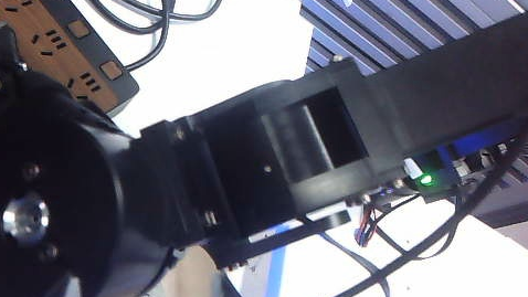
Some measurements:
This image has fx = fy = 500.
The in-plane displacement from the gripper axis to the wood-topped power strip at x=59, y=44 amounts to 9.4 centimetres to the left and 8.0 centimetres down.
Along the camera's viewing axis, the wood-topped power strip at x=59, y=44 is 37.9 centimetres out.
